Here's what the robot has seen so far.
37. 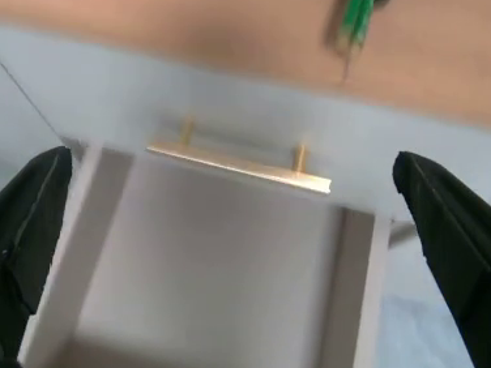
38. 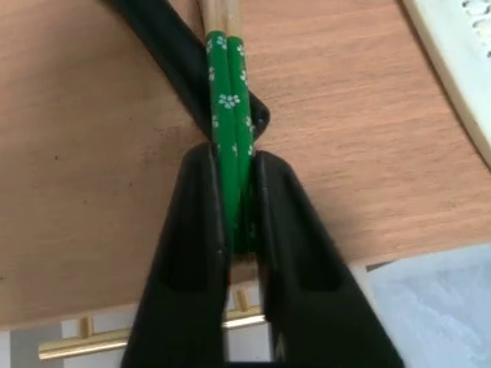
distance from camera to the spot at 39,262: 14.4 centimetres
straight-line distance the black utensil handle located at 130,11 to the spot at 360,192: 10.6 centimetres
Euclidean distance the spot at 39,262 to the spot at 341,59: 13.5 centimetres
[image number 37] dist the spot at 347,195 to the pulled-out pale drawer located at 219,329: 26.0 centimetres
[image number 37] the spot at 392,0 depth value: 25.7 centimetres
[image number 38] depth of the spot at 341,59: 16.8 centimetres
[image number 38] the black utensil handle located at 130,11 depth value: 15.0 centimetres
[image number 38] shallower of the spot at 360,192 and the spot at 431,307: The spot at 360,192
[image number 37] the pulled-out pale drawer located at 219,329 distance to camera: 56.6 centimetres
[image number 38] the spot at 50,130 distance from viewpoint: 15.2 centimetres
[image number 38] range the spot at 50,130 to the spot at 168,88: 4.7 centimetres
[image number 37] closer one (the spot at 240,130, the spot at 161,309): The spot at 240,130
